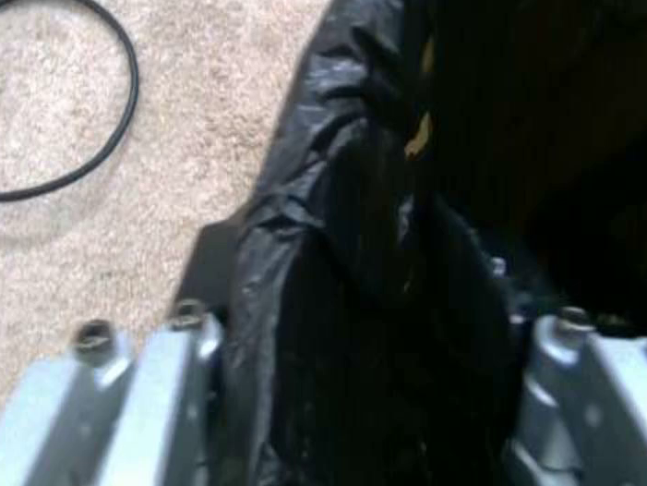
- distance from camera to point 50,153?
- 364 mm
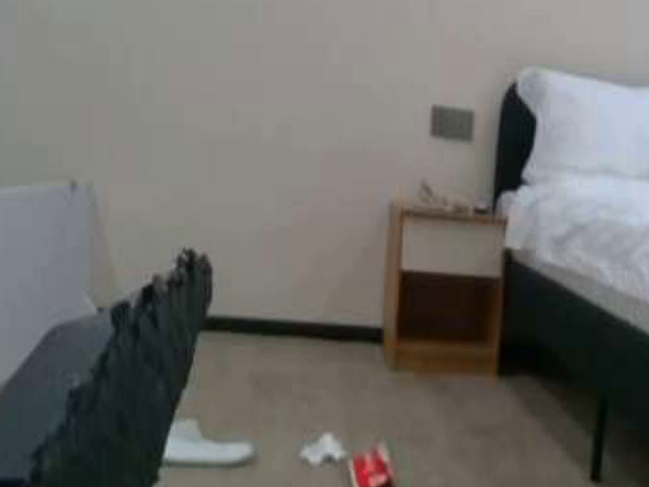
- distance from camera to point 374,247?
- 2494 mm
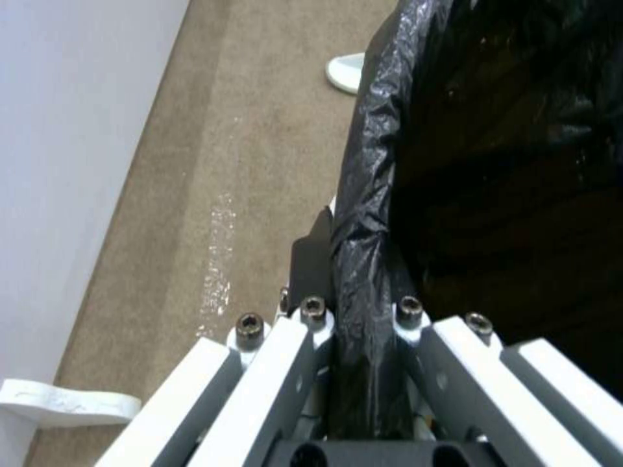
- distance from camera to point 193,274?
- 598 mm
